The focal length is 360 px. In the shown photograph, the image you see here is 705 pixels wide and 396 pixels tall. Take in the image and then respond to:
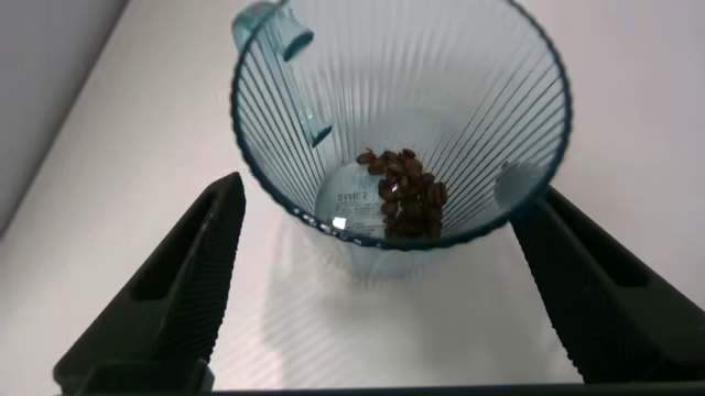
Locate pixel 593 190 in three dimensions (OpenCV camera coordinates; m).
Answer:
(0.137, -0.003, 0.195)

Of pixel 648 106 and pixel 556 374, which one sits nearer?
pixel 556 374

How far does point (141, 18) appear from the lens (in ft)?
0.791

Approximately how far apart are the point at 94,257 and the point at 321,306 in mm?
122

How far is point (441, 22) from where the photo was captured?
11.8 cm

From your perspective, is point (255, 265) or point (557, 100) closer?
point (557, 100)

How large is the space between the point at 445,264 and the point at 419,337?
0.038 meters

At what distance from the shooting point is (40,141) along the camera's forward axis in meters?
0.203

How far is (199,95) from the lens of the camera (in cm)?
21.9

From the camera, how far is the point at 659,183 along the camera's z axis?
0.195m

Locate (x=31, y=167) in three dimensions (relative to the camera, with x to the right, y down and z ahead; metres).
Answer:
(-0.178, -0.016, 0.199)

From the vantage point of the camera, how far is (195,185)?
0.651ft

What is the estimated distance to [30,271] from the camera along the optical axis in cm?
18.3

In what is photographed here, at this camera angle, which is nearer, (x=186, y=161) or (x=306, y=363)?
(x=306, y=363)

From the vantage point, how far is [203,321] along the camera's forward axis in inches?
3.33

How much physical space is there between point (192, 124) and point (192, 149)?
0.016 meters
